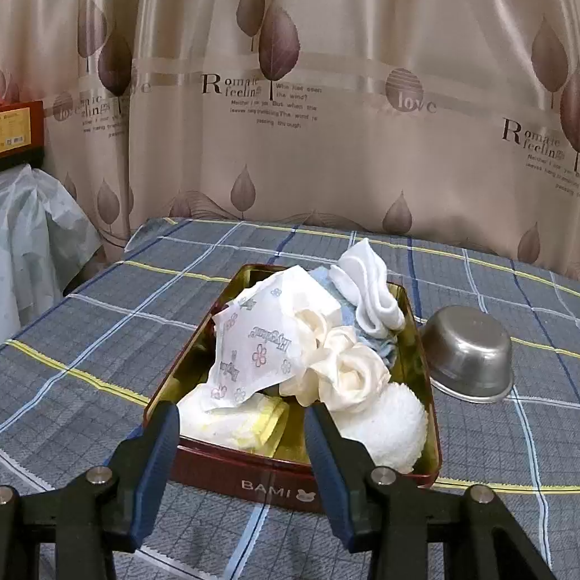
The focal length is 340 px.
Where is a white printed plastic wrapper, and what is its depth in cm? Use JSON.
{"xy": [263, 336], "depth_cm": 21.6}
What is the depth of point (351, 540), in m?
0.062
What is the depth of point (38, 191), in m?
0.702
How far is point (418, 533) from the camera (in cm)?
5.4
